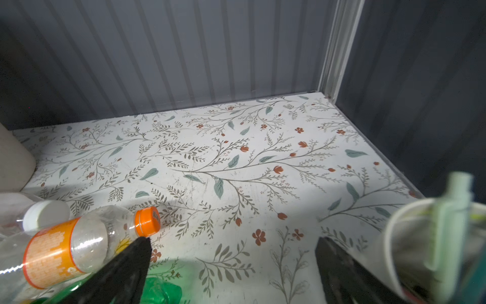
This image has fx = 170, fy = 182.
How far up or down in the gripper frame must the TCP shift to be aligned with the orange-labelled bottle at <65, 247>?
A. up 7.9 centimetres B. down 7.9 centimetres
B

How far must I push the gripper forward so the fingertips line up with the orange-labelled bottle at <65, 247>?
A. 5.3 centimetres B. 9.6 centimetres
A

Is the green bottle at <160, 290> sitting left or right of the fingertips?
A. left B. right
A

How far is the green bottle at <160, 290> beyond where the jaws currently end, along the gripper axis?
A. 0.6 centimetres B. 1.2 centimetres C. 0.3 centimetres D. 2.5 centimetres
D

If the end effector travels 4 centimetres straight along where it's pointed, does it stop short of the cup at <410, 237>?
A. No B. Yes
A

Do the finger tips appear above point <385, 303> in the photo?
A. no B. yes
B

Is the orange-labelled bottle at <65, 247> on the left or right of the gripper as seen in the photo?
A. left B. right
A

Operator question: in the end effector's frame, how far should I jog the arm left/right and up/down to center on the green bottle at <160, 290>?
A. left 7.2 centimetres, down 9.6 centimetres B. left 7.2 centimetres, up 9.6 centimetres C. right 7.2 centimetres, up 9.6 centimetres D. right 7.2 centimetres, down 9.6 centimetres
A

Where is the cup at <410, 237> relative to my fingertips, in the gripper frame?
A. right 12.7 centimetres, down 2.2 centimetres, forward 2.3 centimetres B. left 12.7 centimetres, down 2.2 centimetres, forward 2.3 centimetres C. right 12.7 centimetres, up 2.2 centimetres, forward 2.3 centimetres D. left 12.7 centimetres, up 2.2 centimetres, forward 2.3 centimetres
A

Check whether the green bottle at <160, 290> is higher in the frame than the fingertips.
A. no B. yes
A

